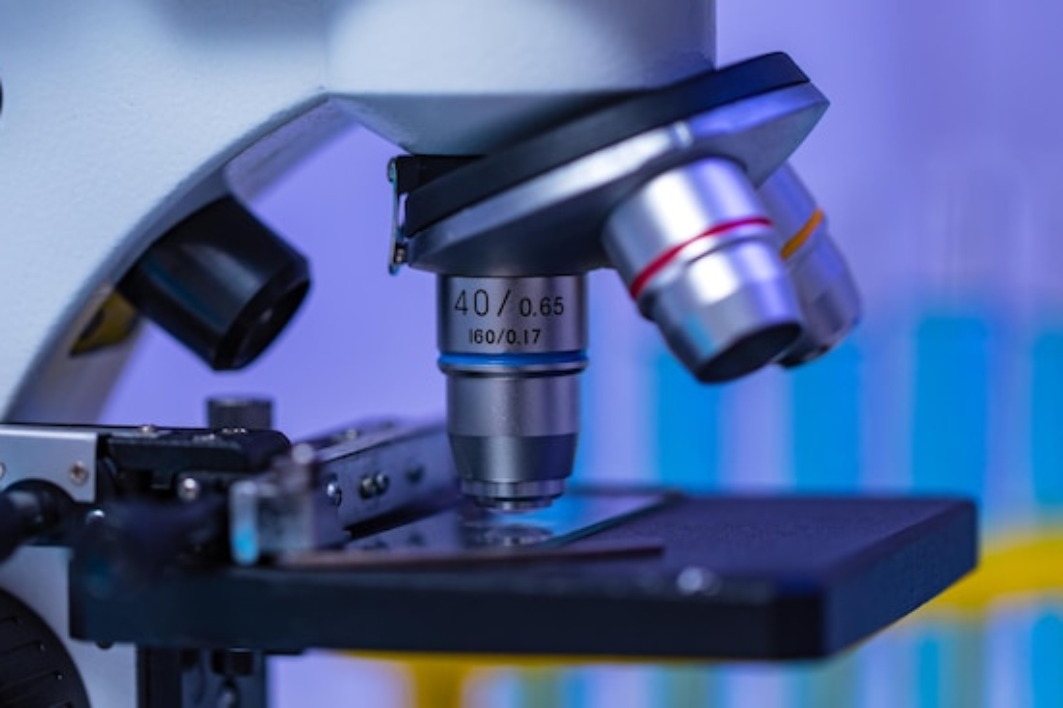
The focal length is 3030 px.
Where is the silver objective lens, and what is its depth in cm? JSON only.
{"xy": [512, 384], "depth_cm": 46.0}
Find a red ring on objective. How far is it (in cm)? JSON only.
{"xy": [683, 245], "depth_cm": 42.5}
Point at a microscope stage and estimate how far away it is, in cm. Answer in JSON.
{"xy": [589, 585], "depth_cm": 40.6}
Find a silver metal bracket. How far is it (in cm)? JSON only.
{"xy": [39, 458], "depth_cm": 45.5}
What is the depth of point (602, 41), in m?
0.437
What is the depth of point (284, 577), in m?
0.421
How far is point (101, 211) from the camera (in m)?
0.479
